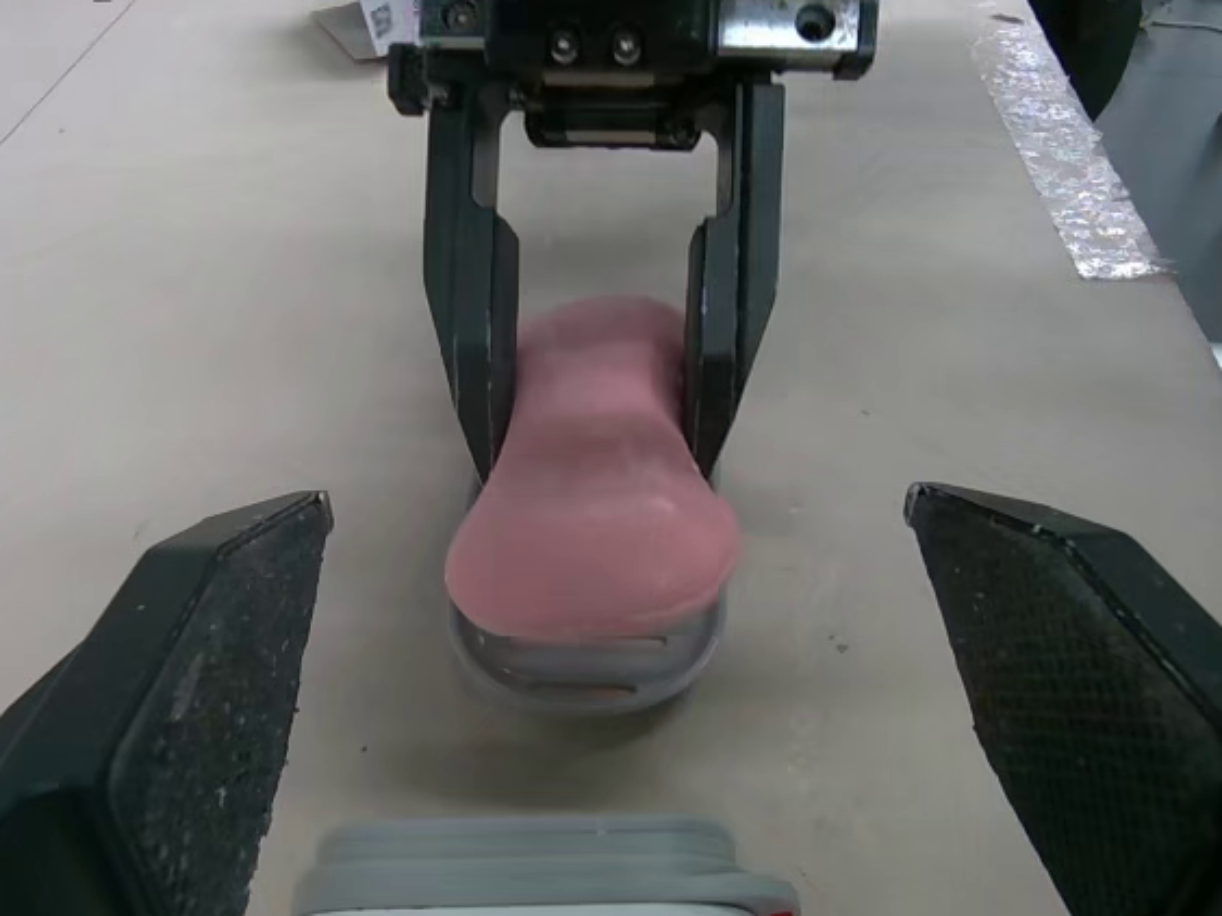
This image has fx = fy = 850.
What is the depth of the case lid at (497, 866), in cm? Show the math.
Real span ≈ 5.8 cm
Opposite edges: (316, 866), (741, 868)
Span in the image = √((741 - 316)² + (868 - 866)²) = 425 px
Distance = focal length · real span / span in the image = 850 · 5.8 / 425 = 11.6 cm
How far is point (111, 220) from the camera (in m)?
0.28
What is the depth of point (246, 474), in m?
0.20
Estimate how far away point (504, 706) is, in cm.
16.0
